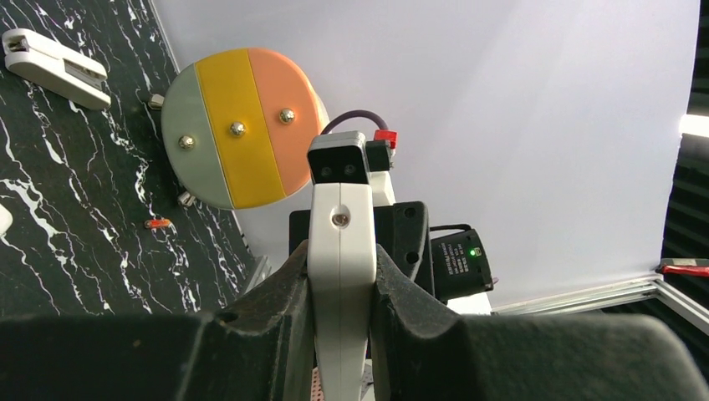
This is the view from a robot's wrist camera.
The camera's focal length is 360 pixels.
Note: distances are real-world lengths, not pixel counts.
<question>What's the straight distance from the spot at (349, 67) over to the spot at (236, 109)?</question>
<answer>28.7 cm</answer>
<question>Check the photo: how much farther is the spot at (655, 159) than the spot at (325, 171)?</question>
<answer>48.9 cm</answer>
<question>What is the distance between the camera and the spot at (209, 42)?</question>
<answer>71.0 cm</answer>
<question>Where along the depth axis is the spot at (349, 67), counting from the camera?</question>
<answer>71.5 cm</answer>
